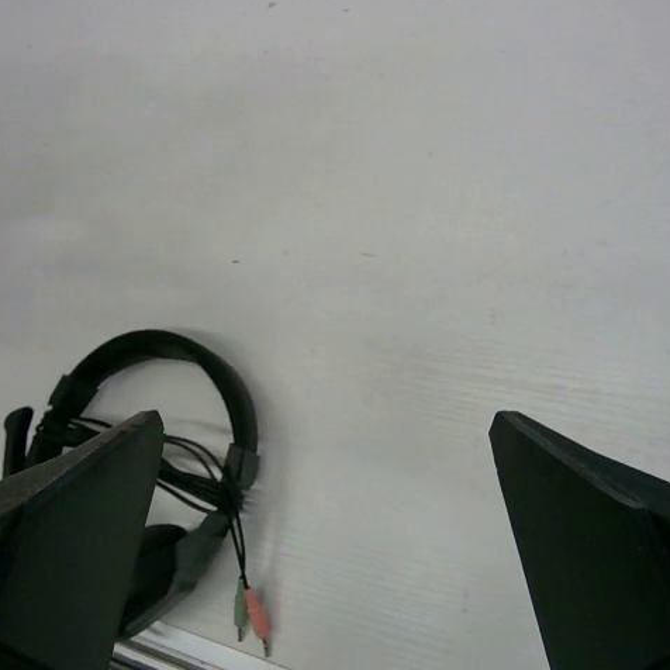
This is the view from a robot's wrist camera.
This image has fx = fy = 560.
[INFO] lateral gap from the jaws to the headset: Left: 0.09 m
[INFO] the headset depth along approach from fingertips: 0.04 m
